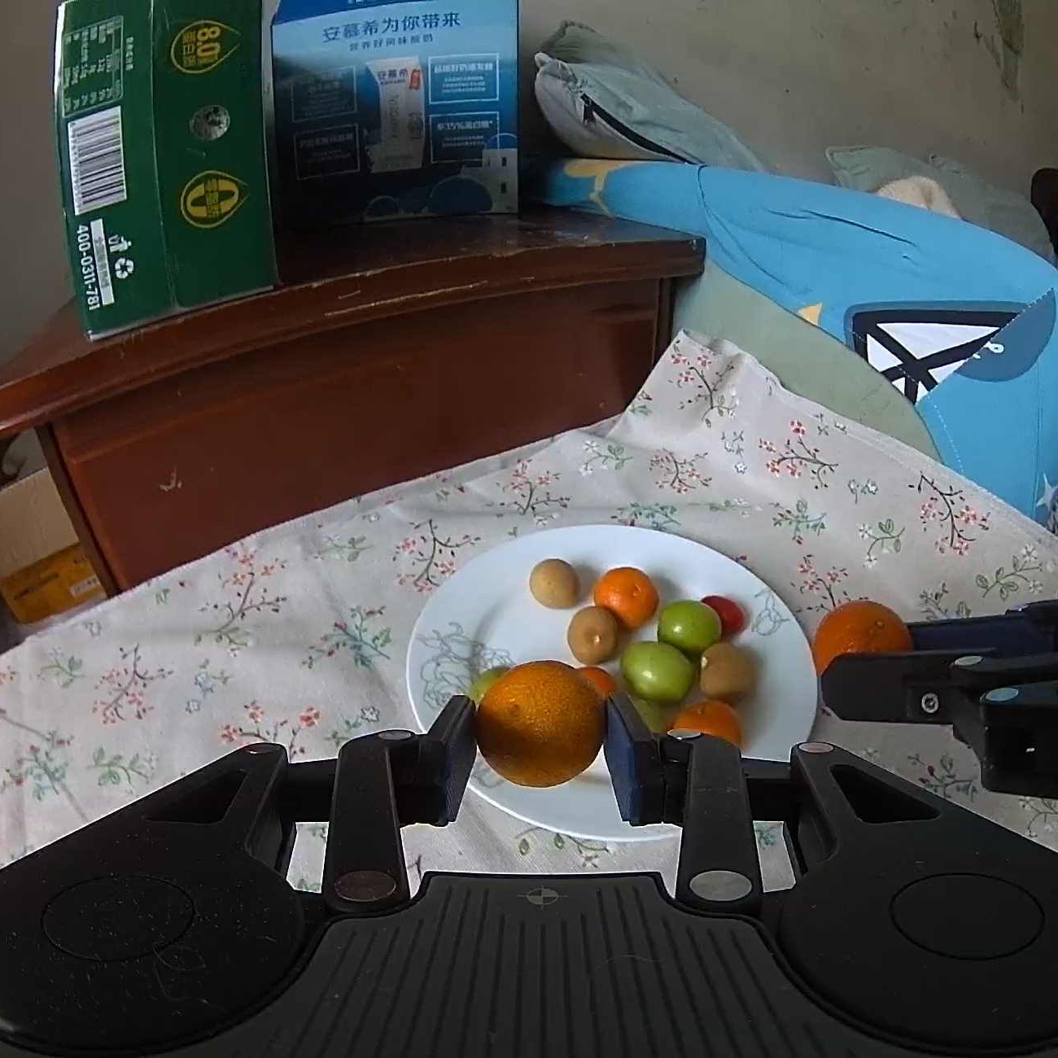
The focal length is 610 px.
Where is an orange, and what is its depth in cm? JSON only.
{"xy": [540, 721], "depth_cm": 14.1}
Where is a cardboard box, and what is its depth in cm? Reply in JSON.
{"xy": [395, 101], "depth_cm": 42.8}
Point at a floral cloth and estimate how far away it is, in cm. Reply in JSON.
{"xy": [278, 637], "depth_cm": 31.5}
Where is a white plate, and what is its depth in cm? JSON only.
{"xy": [482, 622], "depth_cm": 32.2}
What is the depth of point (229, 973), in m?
0.043
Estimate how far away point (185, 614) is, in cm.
32.4
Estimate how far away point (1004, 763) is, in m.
0.091
